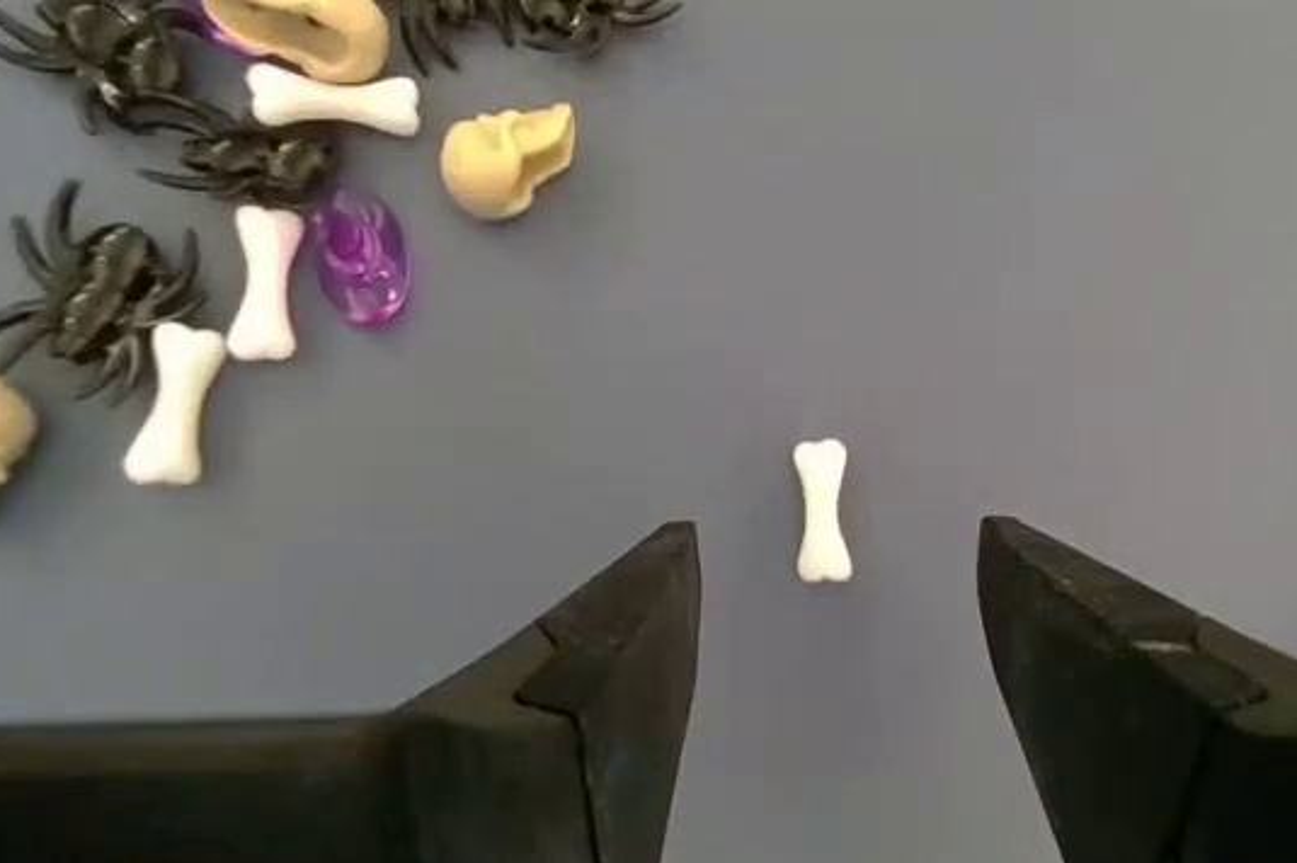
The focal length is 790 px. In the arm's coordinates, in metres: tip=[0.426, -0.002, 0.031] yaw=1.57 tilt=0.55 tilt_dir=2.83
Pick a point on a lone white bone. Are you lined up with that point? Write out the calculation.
Lone white bone: pixel (823, 507)
Going straight down, the gripper lands at: (789, 573)
Offset right in the picture ≈ 0.005 m
Offset up in the picture ≈ 0.011 m
Picture right, in the arm's axes = (cos(yaw), sin(yaw)) = (cos(1.57), sin(1.57)) = (0.001, 1.000)
Picture up, in the arm's axes = (-sin(yaw), cos(yaw)) = (-1.000, 0.001)
Move = offset right × picture right + offset up × picture up = 0.005 × (0.001, 1.000) + 0.011 × (-1.000, 0.001) = (-0.011, 0.005) m
Goal = tip + move = (0.426, -0.002) + (-0.011, 0.005) = (0.415, 0.003) m
Distance to move = √((-0.011)² + 0.005²) = 0.012 m
Lined up (within 0.02 m)? 0.012 < 0.02, so yes
